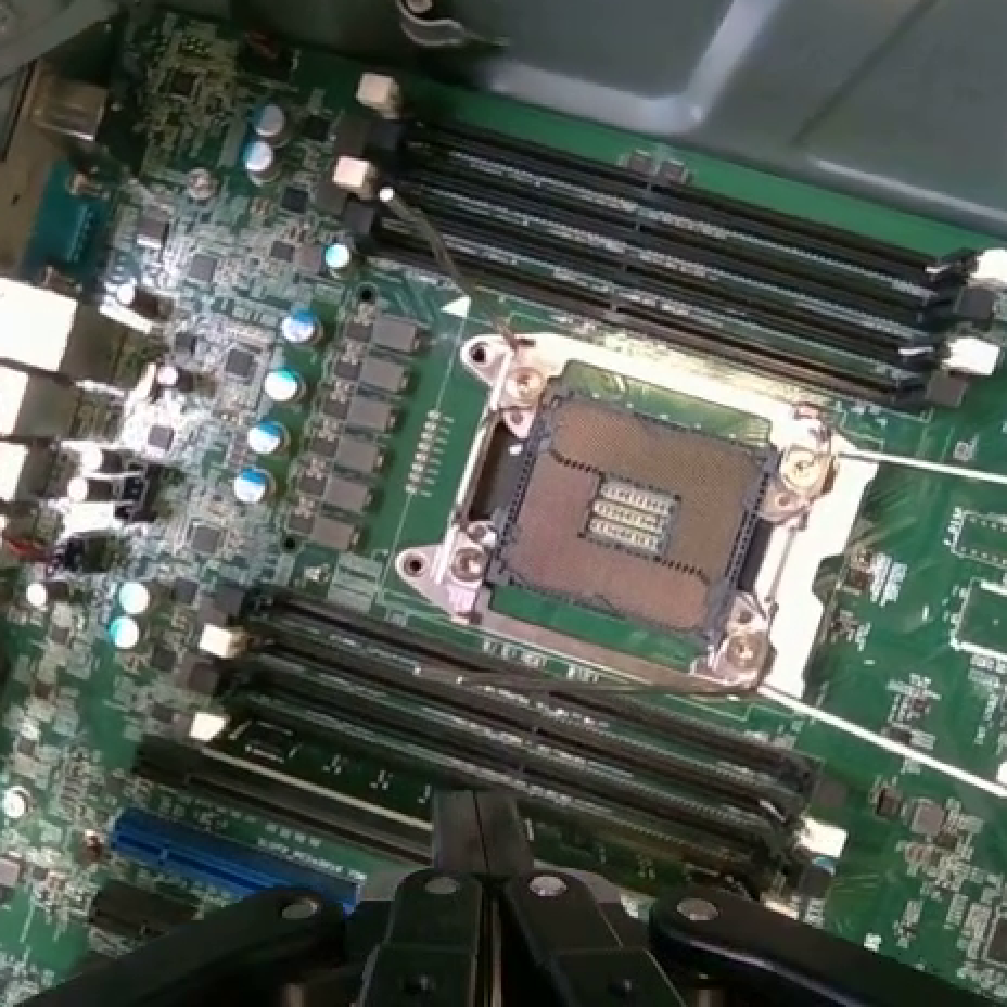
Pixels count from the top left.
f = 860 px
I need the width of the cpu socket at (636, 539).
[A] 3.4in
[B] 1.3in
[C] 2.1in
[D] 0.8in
A

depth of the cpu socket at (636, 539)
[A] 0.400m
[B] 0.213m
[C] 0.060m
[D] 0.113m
B

